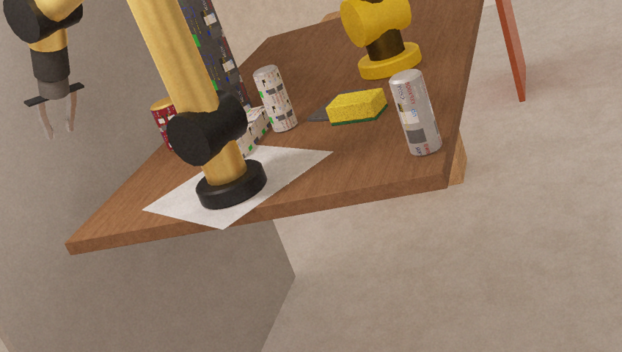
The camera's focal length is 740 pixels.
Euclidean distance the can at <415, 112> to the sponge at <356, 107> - 0.27 m
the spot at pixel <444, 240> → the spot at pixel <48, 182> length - 1.55 m
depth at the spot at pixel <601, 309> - 2.15 m
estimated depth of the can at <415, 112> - 1.16 m
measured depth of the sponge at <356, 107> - 1.42 m
